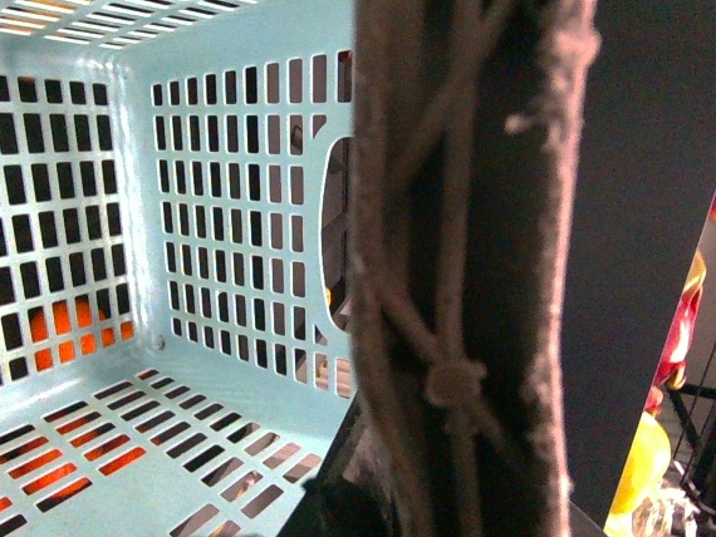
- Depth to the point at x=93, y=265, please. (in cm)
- 32.2 cm
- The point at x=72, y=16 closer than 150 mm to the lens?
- no
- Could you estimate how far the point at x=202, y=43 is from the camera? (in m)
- 0.272 m
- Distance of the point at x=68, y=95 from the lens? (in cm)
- 28.8 cm
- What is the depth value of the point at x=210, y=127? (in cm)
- 30.0 cm
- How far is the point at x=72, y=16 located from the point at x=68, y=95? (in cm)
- 6.9 cm
